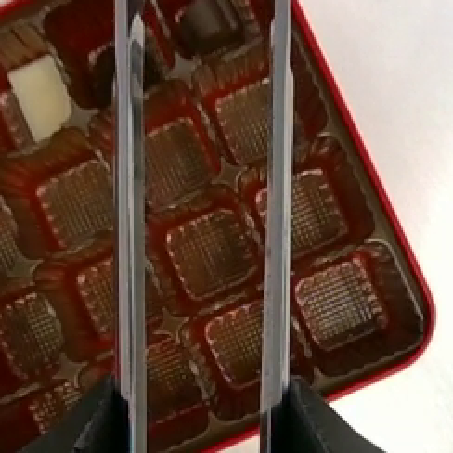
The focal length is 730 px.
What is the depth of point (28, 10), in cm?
27.2
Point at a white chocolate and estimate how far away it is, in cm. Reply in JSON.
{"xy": [39, 90], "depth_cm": 30.4}
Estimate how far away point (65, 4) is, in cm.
27.3
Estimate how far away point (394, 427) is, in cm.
32.0
